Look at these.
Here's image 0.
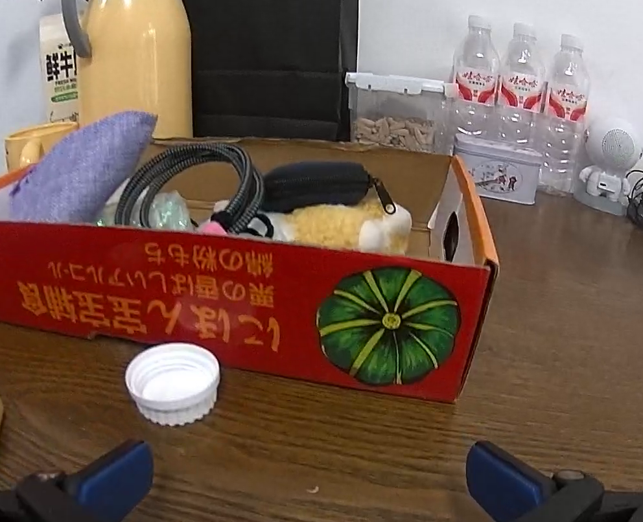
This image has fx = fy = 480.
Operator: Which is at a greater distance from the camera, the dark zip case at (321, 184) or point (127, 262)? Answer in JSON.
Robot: {"answer": "dark zip case at (321, 184)"}
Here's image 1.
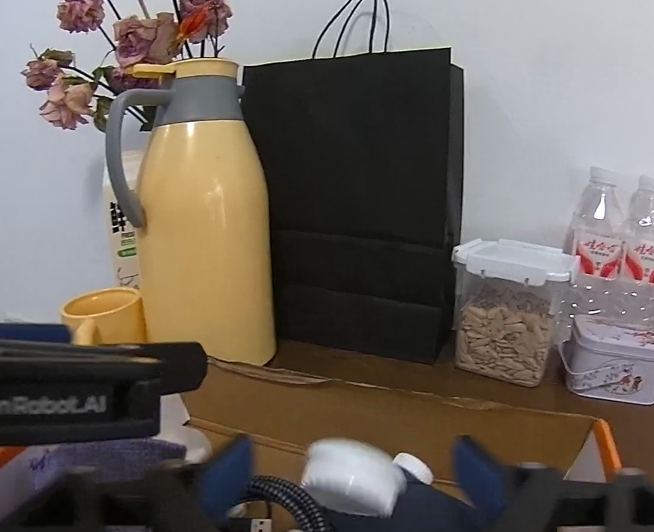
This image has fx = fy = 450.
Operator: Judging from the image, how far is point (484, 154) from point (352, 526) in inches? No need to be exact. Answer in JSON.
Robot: {"answer_in": 18}
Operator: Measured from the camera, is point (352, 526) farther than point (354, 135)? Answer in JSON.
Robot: {"answer": false}
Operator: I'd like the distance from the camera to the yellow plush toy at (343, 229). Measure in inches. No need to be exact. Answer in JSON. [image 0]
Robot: {"answer_in": 10}
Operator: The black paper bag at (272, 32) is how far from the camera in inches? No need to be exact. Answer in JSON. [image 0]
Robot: {"answer_in": 22}
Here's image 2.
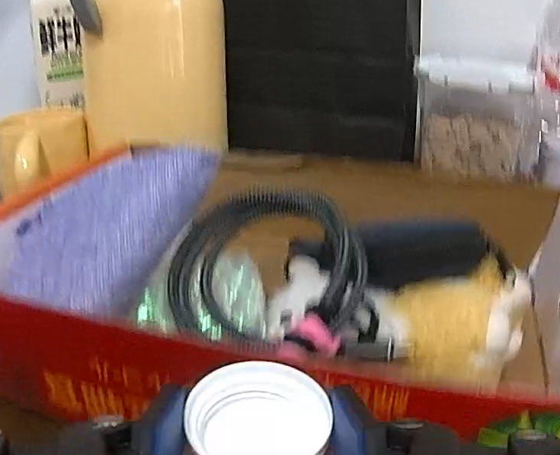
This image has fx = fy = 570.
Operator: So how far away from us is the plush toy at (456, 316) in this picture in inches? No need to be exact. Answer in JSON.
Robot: {"answer_in": 9}
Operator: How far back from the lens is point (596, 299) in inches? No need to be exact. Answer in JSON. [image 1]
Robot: {"answer_in": 17}
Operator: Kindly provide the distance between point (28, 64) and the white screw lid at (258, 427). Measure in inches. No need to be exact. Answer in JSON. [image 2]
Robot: {"answer_in": 34}
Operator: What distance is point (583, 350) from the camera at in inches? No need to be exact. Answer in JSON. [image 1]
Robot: {"answer_in": 15}
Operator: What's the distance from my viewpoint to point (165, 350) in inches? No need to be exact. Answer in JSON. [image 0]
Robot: {"answer_in": 8}
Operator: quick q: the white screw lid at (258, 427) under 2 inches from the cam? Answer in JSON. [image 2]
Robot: {"answer": false}
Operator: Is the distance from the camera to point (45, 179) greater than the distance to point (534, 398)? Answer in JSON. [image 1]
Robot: {"answer": true}
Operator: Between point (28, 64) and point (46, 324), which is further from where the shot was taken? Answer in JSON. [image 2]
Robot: {"answer": "point (28, 64)"}
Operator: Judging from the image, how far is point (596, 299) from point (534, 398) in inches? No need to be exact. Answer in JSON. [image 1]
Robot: {"answer_in": 6}
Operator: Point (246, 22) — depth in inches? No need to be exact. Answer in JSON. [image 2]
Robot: {"answer_in": 23}
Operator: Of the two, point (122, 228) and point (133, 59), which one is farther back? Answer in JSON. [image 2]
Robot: {"answer": "point (133, 59)"}
